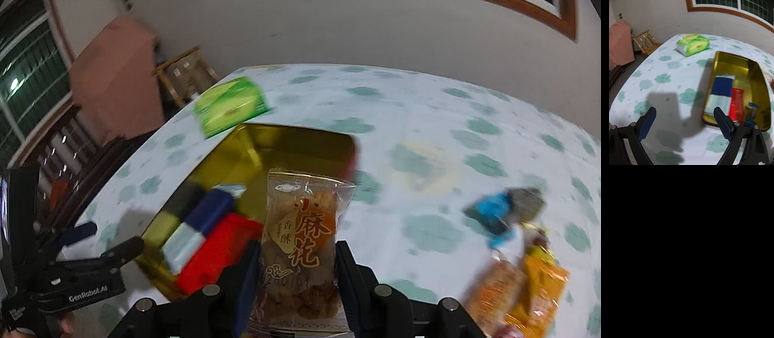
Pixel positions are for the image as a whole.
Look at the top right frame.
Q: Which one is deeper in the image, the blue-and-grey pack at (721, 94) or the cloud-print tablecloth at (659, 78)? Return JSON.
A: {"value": "cloud-print tablecloth"}
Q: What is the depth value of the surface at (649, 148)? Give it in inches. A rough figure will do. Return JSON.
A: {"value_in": 5}
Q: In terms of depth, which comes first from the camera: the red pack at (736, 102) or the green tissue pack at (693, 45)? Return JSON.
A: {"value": "red pack"}
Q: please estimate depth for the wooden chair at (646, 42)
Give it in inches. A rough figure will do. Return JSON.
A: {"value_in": 49}
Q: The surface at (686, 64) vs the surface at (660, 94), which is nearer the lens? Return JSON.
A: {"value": "surface at (660, 94)"}
